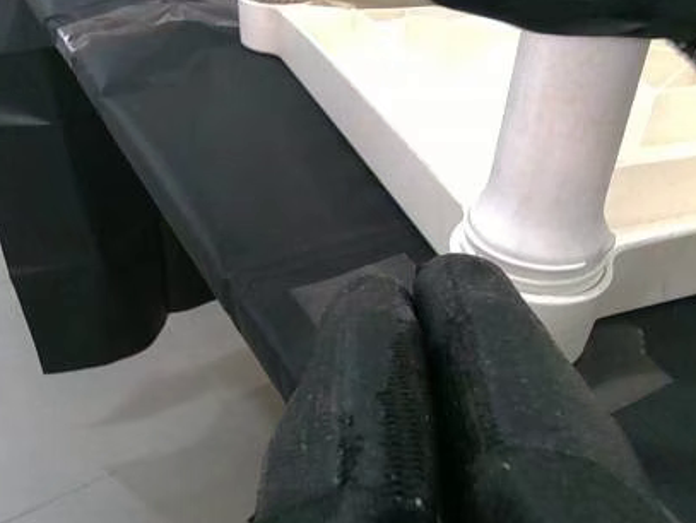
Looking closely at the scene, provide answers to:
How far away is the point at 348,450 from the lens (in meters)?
0.065

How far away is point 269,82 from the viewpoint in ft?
1.440

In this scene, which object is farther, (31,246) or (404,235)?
(31,246)

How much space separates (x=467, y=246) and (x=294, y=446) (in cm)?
16.5

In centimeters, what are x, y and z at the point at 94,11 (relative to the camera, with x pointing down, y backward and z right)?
(-18.7, -51.2, -18.8)

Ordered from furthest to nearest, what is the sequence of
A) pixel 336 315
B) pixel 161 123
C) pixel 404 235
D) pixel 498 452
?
pixel 161 123, pixel 404 235, pixel 336 315, pixel 498 452

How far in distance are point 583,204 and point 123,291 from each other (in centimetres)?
72.0

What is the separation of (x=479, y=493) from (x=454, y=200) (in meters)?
0.209

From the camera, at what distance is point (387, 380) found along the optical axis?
7.1 centimetres

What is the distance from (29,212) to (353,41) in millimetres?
488

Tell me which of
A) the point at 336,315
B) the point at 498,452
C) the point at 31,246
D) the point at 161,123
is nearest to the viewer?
the point at 498,452

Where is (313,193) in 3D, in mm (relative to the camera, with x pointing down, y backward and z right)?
(-33, -340, -16)

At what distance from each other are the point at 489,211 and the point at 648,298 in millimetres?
96

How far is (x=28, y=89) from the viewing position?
66.9 centimetres

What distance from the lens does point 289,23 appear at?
0.419 metres

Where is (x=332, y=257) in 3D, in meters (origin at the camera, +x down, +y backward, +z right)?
(-0.002, -0.300, -0.006)

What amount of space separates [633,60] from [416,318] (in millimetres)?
134

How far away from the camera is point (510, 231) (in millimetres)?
214

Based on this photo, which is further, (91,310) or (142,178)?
(91,310)

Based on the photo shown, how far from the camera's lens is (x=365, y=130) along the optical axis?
1.121 ft

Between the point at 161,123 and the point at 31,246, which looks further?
the point at 31,246

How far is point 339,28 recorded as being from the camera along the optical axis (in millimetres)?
417

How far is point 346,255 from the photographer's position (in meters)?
0.302
